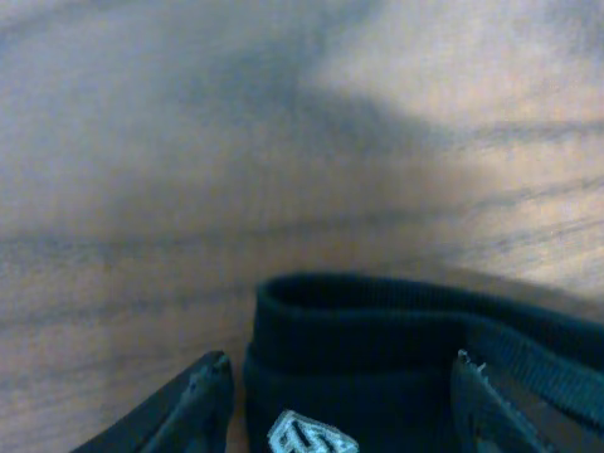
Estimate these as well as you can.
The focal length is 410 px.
The end-effector-frame vertical offset from the gripper line to the black fabric at (360, 337) comes out to 8 mm up.
Centering the tool tip on the black fabric at (360, 337) calls for a sideways translation of 5 mm to the right.
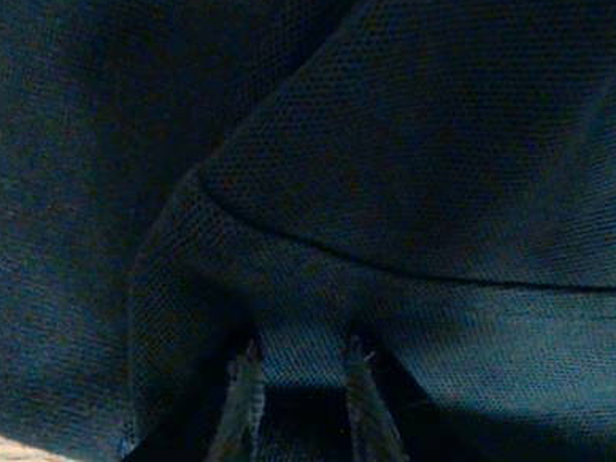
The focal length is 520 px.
The end-effector-frame vertical offset from the gripper line to the dark fabric at (294, 113) comes out to 44 mm up.
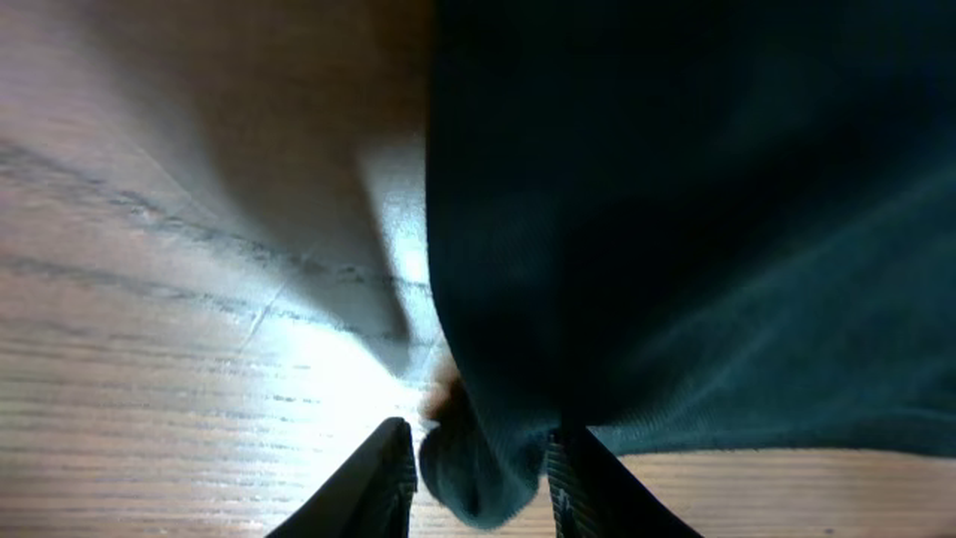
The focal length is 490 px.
The end-effector-frame vertical offset from the gripper line to the dark fabric at (692, 196) comes out to 48 mm up.
